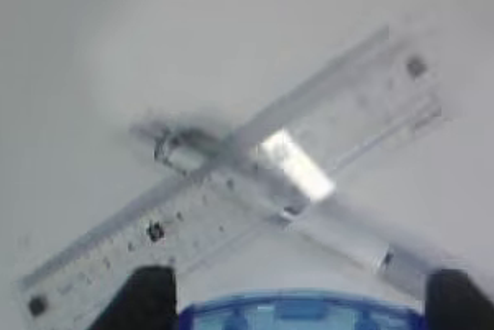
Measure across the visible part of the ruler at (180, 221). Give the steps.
Physical size ≈ 16.3 cm
Opposite edges: (26, 319), (434, 61)
Size in pixels = sqrt((434 - 26)^2 + (319 - 61)^2) = 483 px
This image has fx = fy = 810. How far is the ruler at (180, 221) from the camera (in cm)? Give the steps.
Depth = focal length * physical size / size in pixels = 810 * 16.3 / 483 = 27.3 cm
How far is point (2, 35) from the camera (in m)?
0.29
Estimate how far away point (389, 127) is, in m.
0.26
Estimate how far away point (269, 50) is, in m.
0.27
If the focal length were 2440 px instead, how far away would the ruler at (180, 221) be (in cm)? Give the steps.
Depth = focal length * physical size / size in pixels = 2440 * 16.3 / 483 = 82.3 cm
